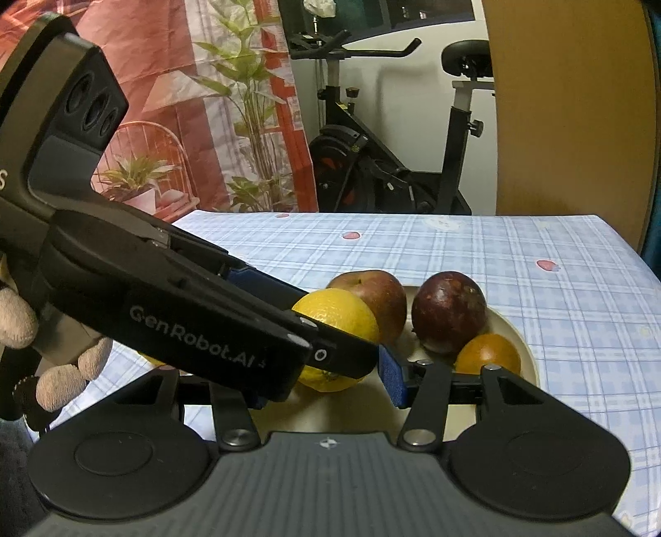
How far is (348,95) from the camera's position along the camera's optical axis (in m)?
1.051

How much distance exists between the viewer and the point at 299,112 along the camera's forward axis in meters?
1.135

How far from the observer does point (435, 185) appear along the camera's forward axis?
1.011 m

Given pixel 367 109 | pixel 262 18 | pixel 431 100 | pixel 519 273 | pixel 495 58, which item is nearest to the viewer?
pixel 519 273

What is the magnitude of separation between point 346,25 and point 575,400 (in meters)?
1.794

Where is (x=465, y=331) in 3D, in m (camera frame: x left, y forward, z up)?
(-0.093, 0.192, -0.040)

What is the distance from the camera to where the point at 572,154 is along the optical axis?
36.5 cm

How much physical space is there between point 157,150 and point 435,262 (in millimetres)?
941

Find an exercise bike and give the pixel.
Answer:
(393, 165)

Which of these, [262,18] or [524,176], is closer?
[524,176]

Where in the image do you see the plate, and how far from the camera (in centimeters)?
[522,347], 18.0 centimeters

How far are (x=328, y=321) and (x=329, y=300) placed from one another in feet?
0.047

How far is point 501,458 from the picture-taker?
0.142 ft

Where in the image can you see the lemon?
(337, 320)

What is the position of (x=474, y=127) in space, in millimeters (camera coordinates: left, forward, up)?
(-433, 771, 433)

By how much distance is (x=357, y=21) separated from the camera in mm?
1211

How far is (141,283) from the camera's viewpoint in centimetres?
6.1

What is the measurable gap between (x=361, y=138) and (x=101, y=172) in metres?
0.947

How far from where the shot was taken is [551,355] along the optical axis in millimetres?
196

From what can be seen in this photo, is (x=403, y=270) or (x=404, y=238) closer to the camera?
(x=403, y=270)
